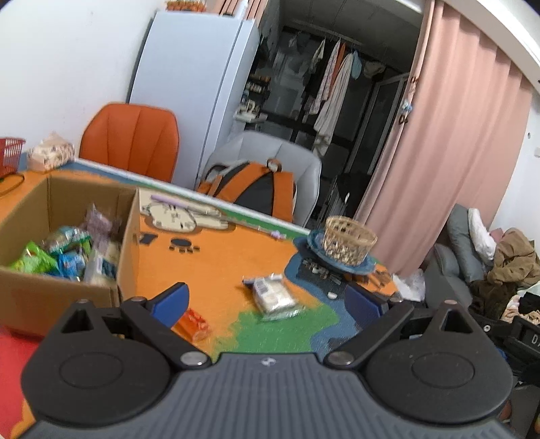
Distance of point (201,92) from the lens? Answer: 1.045 m
Tell me how far into the scene point (101,90) sits, measured from the camera. Answer: 0.836 m
How much greater is the camera distance to point (294,41) than to point (79,75)? Answer: 1.509 m
Can you tell me whether point (338,71) or point (438,200) is closer to the camera? Answer: Point (438,200)
